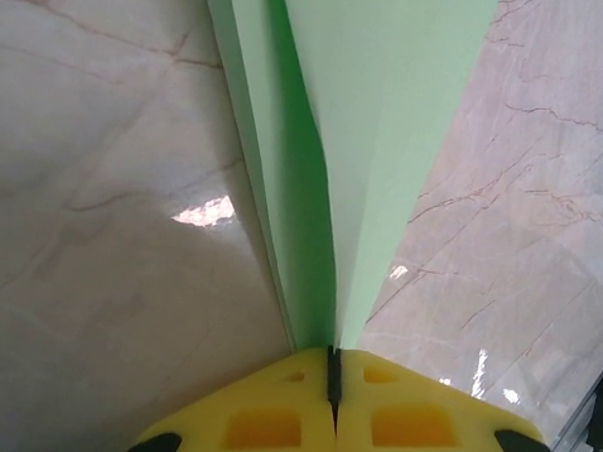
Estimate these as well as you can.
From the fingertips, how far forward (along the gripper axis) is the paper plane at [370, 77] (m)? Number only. 0.015
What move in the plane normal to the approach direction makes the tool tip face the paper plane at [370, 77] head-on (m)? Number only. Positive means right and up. [0.006, 0.053]
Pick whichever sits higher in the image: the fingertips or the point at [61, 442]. the fingertips
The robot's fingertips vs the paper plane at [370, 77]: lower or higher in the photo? lower
